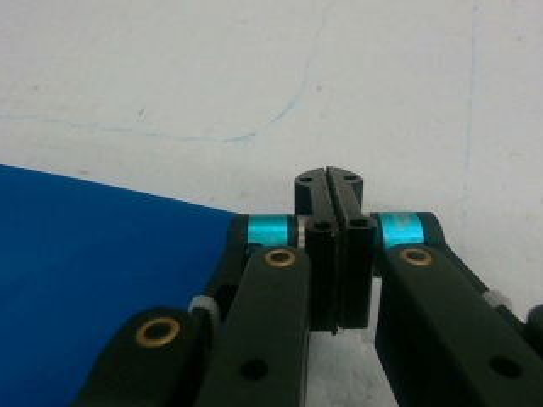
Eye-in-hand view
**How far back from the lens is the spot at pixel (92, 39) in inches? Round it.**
Approx. 9 in

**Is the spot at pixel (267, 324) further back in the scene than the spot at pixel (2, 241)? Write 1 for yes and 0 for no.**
0

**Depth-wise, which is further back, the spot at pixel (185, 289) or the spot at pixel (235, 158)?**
The spot at pixel (235, 158)

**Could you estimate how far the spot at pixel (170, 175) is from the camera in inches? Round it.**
Approx. 6 in

